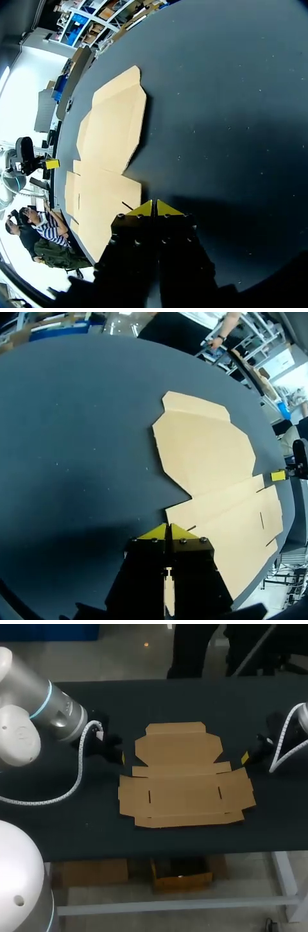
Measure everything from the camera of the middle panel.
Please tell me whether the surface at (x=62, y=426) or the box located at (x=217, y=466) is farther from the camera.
the box located at (x=217, y=466)

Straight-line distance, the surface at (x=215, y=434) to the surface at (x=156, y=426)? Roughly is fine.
127 millimetres

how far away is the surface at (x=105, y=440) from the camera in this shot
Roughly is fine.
164 millimetres

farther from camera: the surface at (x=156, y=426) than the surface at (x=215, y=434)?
no

